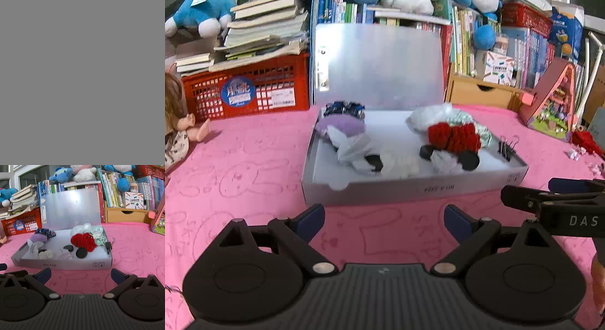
The distance of the grey box at x=63, y=264 from the raised lid at x=70, y=208 is about 35.0 centimeters.
The z-distance from the camera to the raised lid at x=70, y=208 is 46.8 centimeters.
From the viewpoint of this photo, the grey box at x=63, y=264 is 22.1 centimeters away.
The spot at x=79, y=177 lies at a distance from the spot at x=75, y=244 of about 41.5 centimeters.
Measured from the camera, the spot at x=79, y=177 is 43.5 centimeters away.
The front-to-back separation from the spot at x=156, y=240 back to the spot at x=60, y=208 is 15.3 centimeters.
